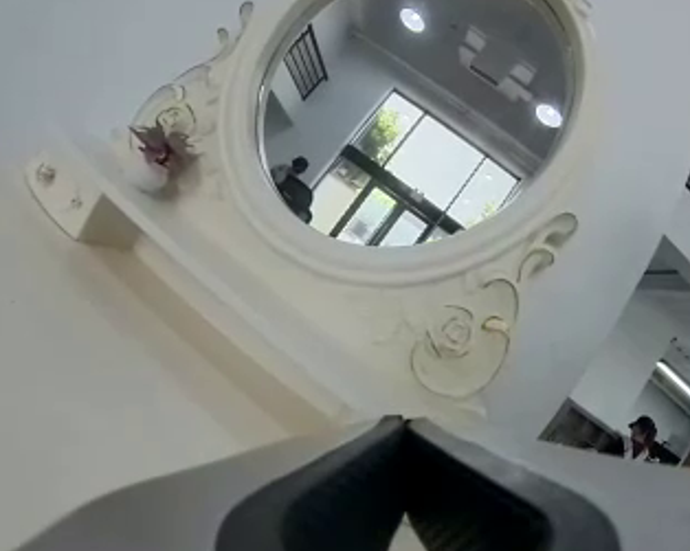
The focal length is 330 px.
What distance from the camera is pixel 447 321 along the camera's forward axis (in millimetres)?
393

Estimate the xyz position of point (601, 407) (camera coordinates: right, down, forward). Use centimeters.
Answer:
(286.3, 157.6, 298.1)

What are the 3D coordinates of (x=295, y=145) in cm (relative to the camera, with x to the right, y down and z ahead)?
(-7.8, -19.3, 48.2)

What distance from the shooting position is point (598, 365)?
296.5 centimetres

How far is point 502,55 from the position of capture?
0.45m

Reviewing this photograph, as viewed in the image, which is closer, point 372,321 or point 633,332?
point 372,321

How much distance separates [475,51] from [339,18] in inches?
9.38

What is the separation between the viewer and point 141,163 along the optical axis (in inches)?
15.18

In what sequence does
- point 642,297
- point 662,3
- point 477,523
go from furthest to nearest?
point 642,297, point 662,3, point 477,523

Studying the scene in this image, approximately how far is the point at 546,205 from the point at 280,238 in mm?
352

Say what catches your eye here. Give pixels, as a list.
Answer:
- oval mirror [418,108]

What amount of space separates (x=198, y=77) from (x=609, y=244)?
680 mm

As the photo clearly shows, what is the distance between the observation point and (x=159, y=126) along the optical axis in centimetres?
38.9

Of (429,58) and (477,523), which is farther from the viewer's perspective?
(429,58)

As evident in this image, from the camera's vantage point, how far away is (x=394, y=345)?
0.42m

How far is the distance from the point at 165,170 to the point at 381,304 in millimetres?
323

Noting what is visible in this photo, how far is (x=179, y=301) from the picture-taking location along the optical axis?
442mm

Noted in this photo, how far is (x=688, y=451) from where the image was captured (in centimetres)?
289.4
